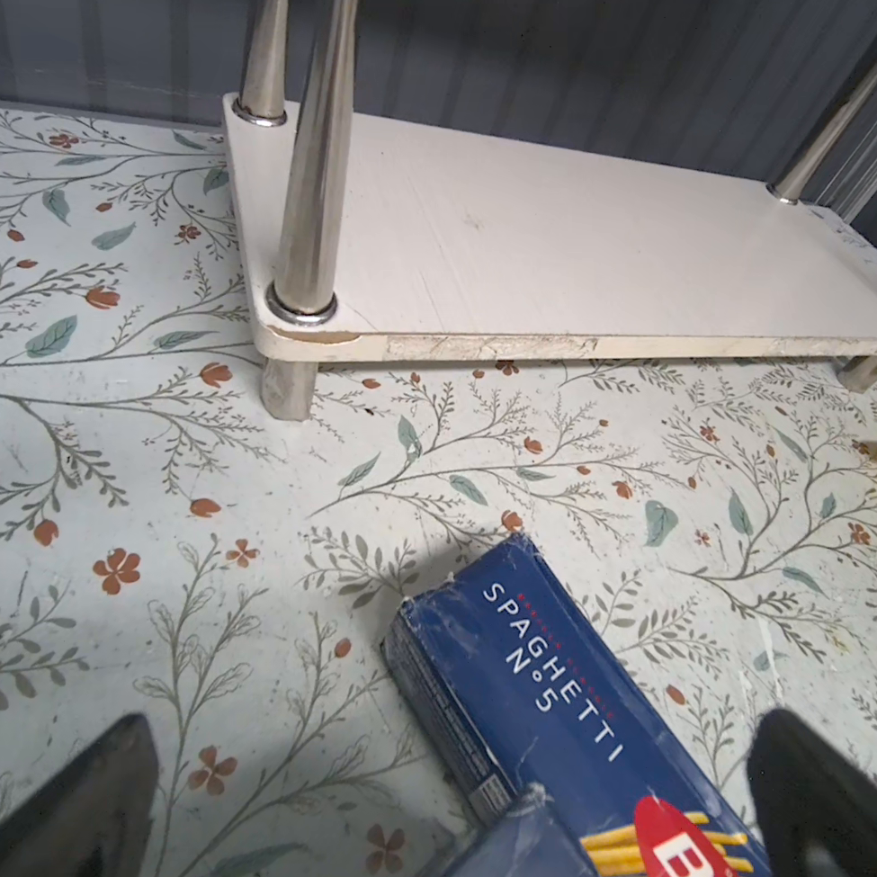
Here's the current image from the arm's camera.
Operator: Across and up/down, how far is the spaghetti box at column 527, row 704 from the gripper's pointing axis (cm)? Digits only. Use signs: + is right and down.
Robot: 2.6, 9.1
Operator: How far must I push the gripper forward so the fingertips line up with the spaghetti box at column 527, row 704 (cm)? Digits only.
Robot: 7.9
